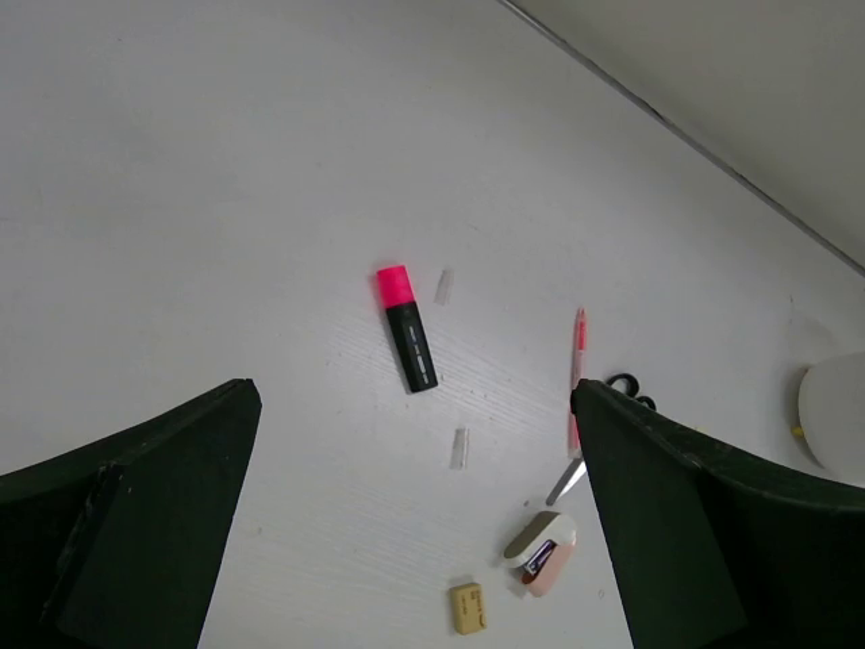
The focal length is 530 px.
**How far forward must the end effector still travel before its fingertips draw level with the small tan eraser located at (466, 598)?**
1.3 cm

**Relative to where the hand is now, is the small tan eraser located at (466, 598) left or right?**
right

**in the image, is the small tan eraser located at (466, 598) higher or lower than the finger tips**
lower

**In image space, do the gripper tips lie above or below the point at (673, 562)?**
above

